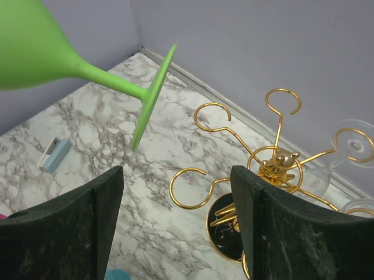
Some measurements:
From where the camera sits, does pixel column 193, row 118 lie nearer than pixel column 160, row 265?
No
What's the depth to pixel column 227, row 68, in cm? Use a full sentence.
The camera sees pixel column 227, row 68 at a depth of 65.4 cm.
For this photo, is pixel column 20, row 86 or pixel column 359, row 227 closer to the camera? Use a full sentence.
Of pixel column 20, row 86 and pixel column 359, row 227, the one in front from the camera's view is pixel column 359, row 227.
